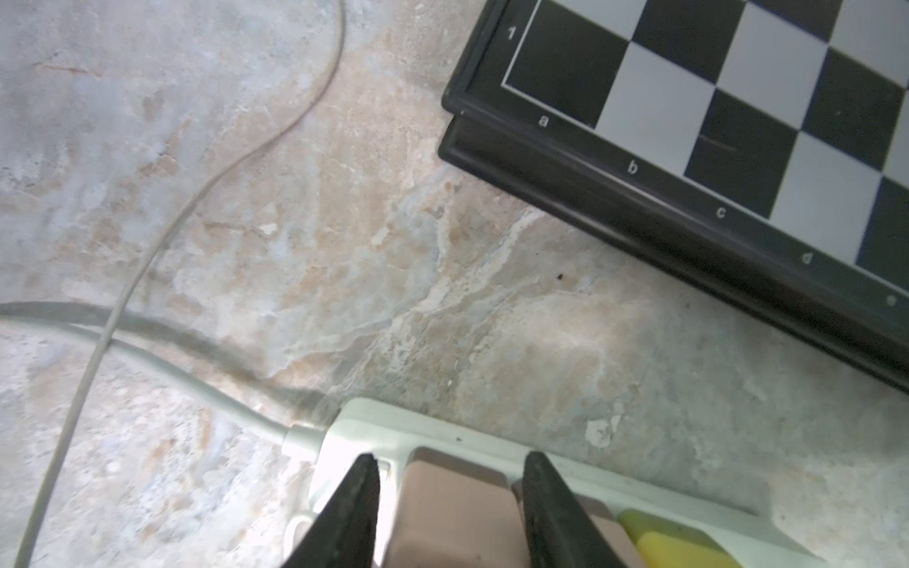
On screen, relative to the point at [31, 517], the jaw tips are higher.
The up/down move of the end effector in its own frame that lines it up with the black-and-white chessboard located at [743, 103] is 9.3 cm up.
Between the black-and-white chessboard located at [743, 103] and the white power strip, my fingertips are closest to the white power strip.
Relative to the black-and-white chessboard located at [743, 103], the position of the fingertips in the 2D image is lower.
